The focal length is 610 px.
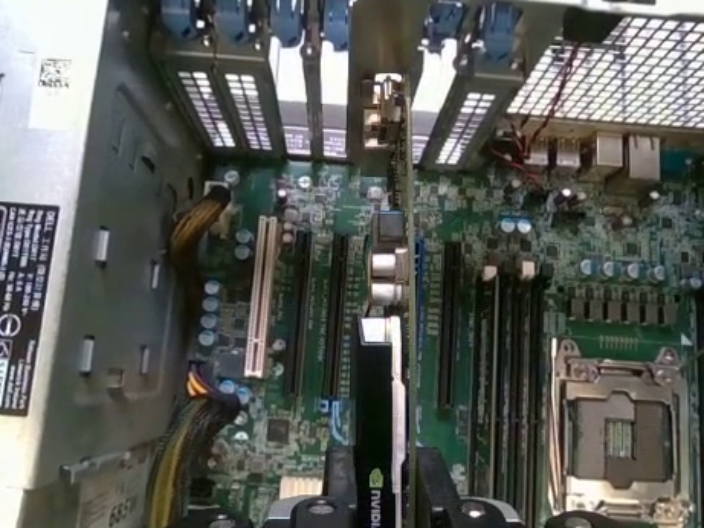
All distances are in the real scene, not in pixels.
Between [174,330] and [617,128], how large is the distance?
25.3 cm

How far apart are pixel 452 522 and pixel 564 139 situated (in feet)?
0.884

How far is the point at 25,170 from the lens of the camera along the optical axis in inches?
7.38

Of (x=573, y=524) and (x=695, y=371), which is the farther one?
(x=695, y=371)

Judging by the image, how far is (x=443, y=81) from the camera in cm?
25.9

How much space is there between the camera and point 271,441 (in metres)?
0.315

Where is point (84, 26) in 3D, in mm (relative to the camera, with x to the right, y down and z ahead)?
(-88, -78, 197)

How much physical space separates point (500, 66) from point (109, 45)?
0.145m

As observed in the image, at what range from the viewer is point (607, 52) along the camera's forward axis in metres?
0.244

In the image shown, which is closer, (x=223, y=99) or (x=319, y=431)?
(x=223, y=99)

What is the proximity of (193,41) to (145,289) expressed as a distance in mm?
104

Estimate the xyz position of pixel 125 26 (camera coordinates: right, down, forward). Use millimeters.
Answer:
(-80, -84, 214)

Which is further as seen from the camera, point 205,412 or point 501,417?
point 501,417

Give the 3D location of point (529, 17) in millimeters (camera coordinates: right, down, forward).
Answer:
(62, -86, 213)

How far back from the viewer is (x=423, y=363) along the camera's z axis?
32.3cm

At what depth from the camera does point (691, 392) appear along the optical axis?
12.85 inches

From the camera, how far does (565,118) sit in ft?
1.036

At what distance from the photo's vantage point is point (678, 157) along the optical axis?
1.129ft

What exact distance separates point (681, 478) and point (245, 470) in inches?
9.09

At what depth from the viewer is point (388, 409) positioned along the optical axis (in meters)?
0.155

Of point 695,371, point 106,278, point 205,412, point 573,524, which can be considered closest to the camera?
point 573,524

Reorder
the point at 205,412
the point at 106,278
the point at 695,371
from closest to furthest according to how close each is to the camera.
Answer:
the point at 106,278, the point at 205,412, the point at 695,371

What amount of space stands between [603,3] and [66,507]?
247 millimetres
